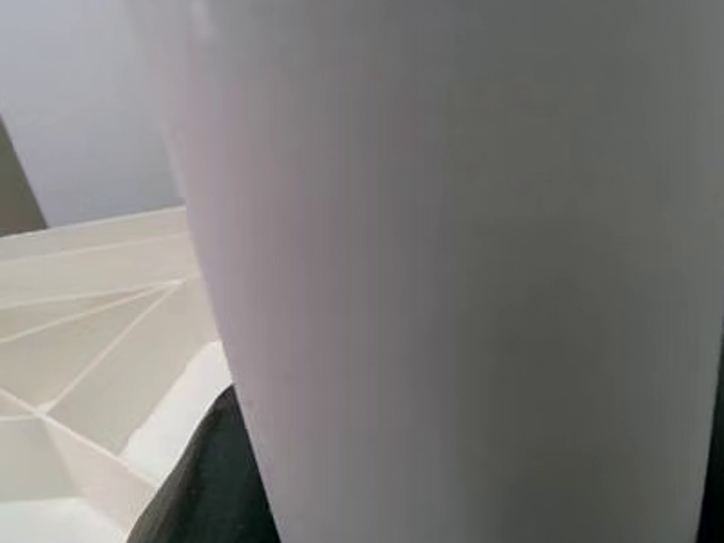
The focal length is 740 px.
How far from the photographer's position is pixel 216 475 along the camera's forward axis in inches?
2.52

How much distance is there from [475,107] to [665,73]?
0.045ft

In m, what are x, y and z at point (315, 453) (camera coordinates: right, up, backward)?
(-0.003, -0.013, -0.054)

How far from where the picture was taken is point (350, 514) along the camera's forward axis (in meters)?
0.054

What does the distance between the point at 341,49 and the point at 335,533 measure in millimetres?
35

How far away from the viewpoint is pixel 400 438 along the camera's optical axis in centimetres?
5.1

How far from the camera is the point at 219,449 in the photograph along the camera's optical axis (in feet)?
0.219

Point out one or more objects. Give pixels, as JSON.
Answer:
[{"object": "leg", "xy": [455, 212]}]

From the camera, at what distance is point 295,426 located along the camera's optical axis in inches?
2.14

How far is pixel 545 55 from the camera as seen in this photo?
0.046 metres

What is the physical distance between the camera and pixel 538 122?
0.157ft

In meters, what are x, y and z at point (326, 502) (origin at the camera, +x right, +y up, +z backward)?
(-0.003, -0.017, -0.055)

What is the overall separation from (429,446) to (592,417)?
1.2 cm

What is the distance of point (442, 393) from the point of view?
5.0cm
